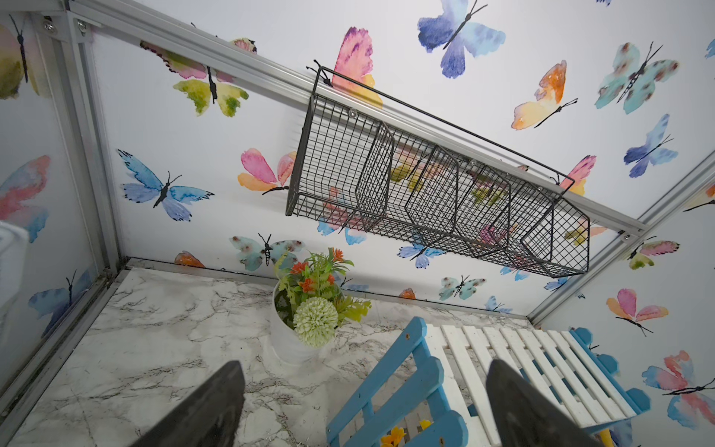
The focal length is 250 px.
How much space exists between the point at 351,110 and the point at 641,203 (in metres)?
0.800

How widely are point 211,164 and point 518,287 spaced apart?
0.885 meters

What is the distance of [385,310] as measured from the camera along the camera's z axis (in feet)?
2.116

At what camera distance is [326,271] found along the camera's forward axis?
38.9 cm

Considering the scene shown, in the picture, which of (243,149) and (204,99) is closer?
(204,99)

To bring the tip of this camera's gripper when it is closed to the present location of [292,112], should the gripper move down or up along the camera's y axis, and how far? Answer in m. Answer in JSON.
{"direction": "up", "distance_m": 0.223}

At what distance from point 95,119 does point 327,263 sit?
0.384 m

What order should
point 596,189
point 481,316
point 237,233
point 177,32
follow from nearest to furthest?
point 177,32
point 237,233
point 596,189
point 481,316

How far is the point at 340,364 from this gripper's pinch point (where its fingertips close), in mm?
444

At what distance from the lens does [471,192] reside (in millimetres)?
538

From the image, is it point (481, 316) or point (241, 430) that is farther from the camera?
point (481, 316)

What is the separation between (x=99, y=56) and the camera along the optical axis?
12.74 inches

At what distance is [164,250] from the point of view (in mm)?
512

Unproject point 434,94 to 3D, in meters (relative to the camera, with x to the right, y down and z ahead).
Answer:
(0.122, -0.208, 0.419)

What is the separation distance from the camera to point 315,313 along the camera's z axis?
35.4 centimetres

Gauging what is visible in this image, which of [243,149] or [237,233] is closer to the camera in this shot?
[243,149]

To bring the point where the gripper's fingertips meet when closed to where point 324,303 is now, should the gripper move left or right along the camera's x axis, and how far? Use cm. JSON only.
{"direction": "left", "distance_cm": 5.4}

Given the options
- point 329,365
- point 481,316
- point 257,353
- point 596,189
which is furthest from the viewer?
point 481,316

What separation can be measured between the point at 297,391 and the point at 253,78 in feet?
1.508

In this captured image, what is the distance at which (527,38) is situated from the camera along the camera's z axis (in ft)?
1.290

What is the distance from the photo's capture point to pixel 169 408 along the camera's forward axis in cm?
34.9

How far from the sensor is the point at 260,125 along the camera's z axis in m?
0.405

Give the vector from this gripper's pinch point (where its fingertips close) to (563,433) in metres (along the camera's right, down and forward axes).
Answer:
(0.046, -0.007, -0.039)

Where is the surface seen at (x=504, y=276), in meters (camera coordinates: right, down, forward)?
(0.428, 0.137, 0.748)

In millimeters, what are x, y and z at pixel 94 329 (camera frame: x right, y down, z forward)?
(-407, 146, 382)

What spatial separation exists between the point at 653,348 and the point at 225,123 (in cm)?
108.6

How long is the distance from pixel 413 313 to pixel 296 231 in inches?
14.70
